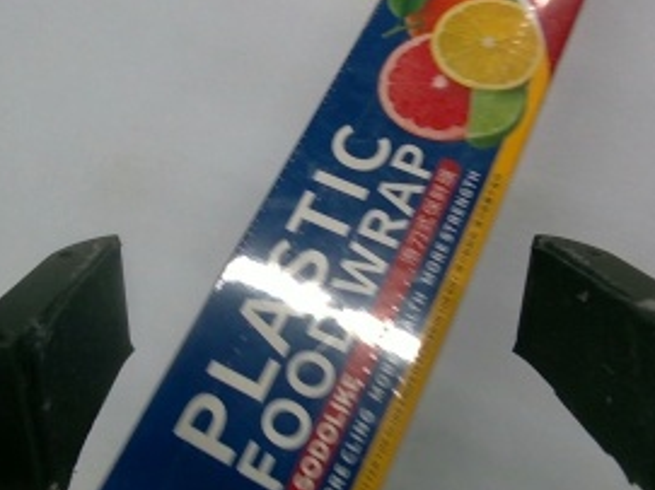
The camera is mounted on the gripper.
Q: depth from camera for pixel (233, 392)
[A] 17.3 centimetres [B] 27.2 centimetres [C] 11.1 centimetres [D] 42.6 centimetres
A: [C] 11.1 centimetres
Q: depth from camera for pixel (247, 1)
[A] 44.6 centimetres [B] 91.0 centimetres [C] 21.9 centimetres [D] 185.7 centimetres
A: [C] 21.9 centimetres
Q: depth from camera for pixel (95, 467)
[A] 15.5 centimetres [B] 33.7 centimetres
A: [A] 15.5 centimetres
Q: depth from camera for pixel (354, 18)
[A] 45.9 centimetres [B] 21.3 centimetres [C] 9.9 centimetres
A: [B] 21.3 centimetres
